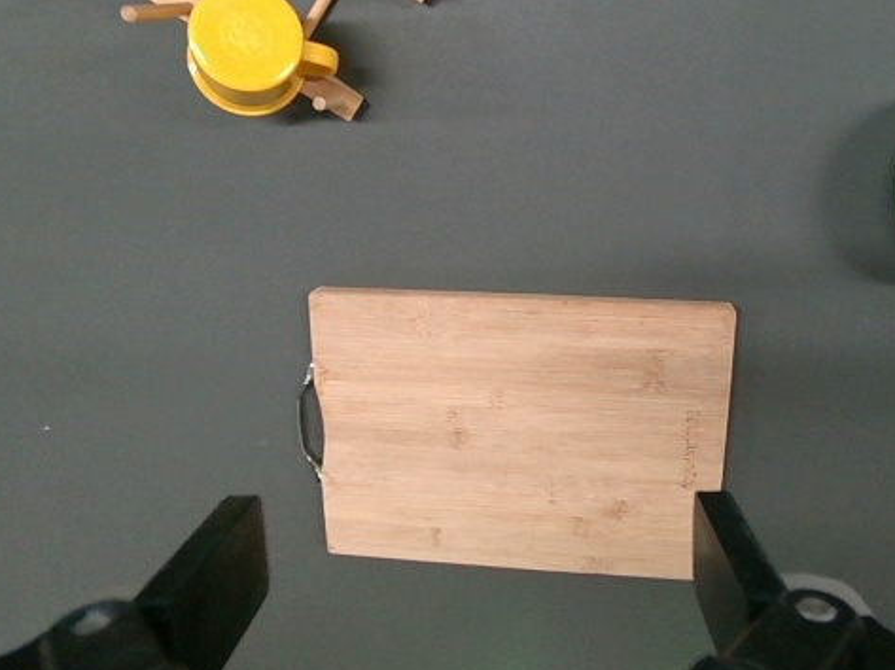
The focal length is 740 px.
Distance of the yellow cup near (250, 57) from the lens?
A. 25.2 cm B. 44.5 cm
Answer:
B
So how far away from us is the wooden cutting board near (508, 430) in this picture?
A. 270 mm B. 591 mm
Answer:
B
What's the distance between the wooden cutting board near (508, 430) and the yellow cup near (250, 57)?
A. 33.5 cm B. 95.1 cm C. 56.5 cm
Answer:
A
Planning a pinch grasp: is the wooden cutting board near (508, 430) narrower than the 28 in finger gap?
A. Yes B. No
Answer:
A
